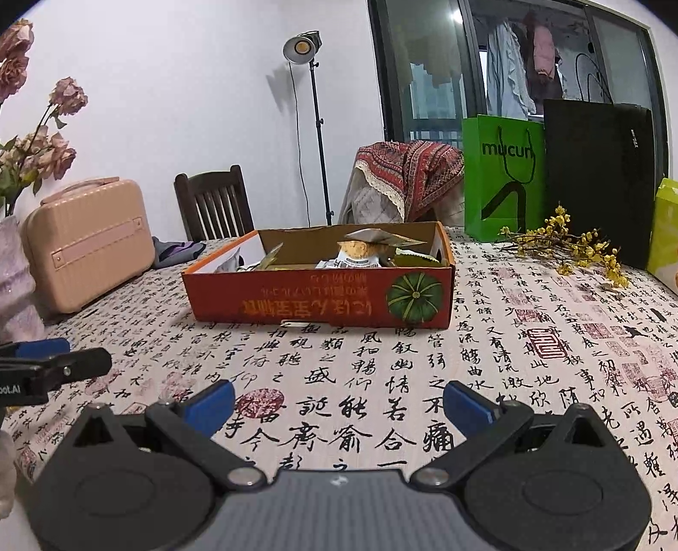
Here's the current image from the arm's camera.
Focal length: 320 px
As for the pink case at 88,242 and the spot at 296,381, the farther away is the pink case at 88,242.
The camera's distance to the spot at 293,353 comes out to 31.4 cm.
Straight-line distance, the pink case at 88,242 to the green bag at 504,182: 87.2 cm.
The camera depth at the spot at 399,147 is 130.4 cm.
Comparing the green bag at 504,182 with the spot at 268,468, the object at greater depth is the green bag at 504,182.
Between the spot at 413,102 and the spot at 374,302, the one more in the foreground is the spot at 374,302.
